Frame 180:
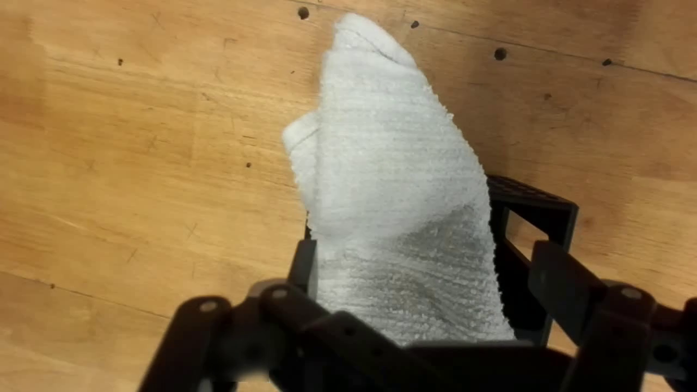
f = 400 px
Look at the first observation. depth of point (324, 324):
0.093 metres.
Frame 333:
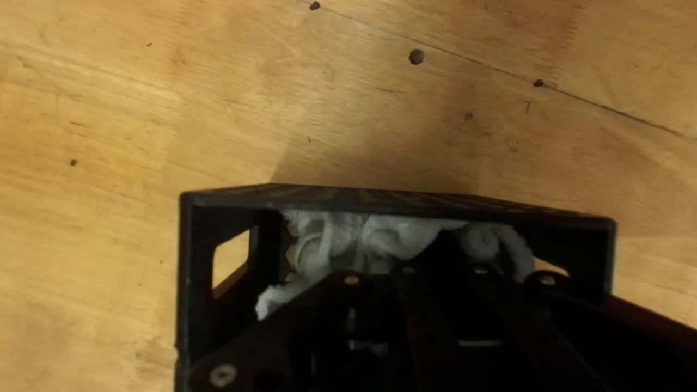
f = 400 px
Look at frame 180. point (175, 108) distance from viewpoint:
0.352 metres.
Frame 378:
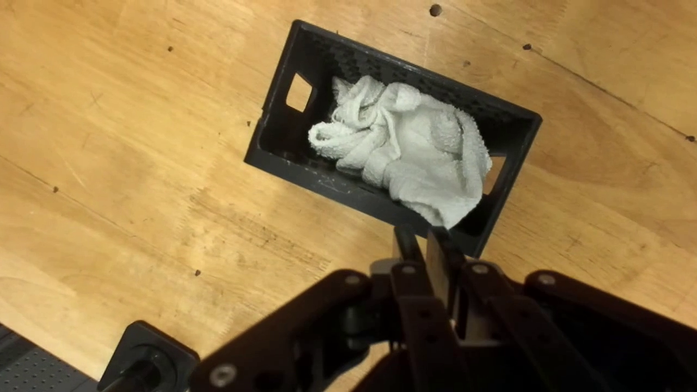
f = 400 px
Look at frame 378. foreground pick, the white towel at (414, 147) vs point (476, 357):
Point (476, 357).
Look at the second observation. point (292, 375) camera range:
0.086 metres.
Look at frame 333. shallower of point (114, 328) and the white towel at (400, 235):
The white towel at (400, 235).
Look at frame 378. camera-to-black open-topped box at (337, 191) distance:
0.210 metres.
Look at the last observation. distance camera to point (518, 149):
0.200 metres.
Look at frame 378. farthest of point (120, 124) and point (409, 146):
Point (120, 124).
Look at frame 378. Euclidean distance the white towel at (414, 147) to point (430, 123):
0.016 metres.
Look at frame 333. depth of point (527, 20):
0.247 metres.
